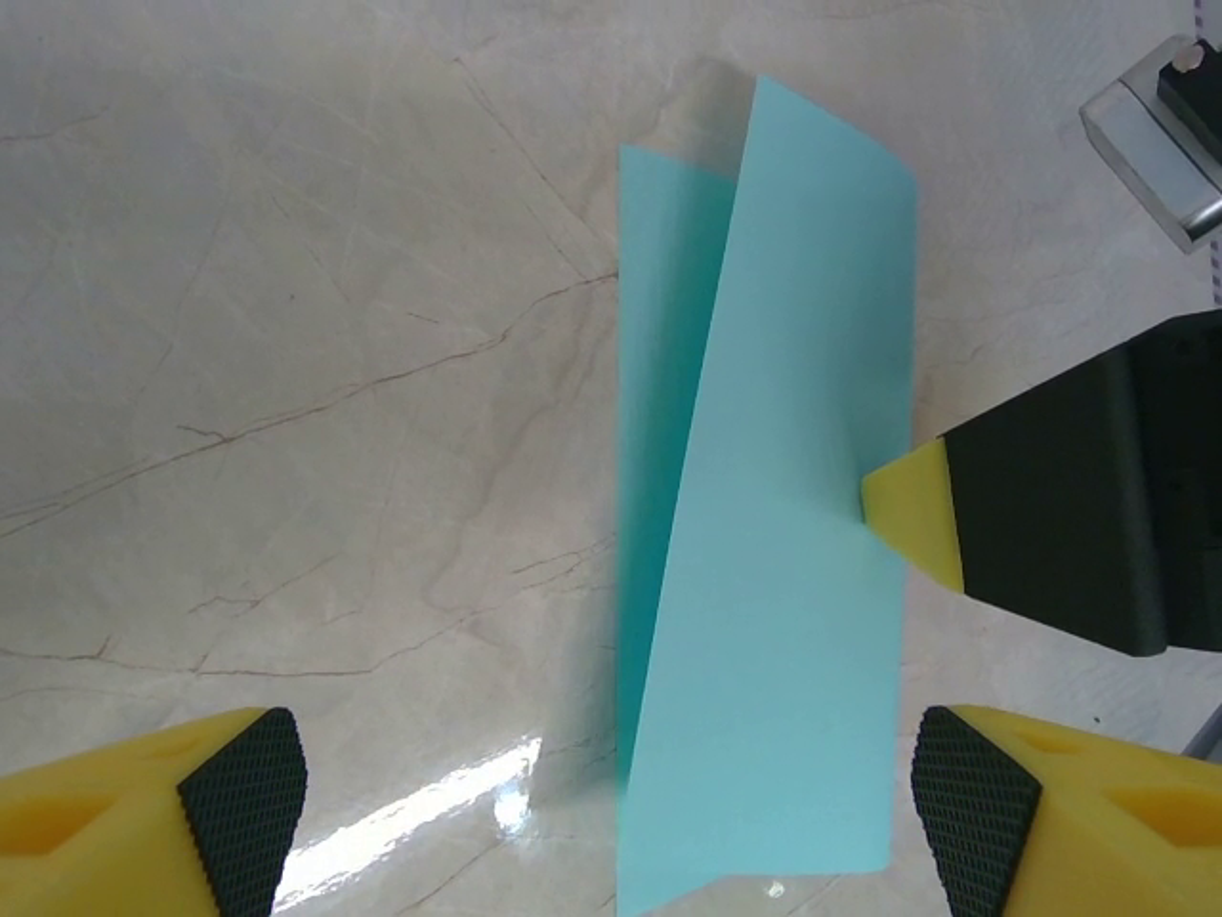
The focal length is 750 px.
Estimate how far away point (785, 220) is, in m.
0.201
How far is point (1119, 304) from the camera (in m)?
0.376
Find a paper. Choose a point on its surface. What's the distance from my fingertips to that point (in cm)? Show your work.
Where the fingertips would meet: at (606, 744), depth ≈ 9.3 cm
Paper: at (757, 753), depth ≈ 20.3 cm
Ahead = object depth − fingertip depth = 20.3 − 9.3 = 11.0 cm
Right of the fingertips ≈ 4.2 cm
Down from the fingertips ≈ 4.4 cm
Distance = √(ahead² + right² + down²) = √(11.0² + 4.2² + 4.4²) = 12.6 cm
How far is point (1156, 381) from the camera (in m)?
0.142
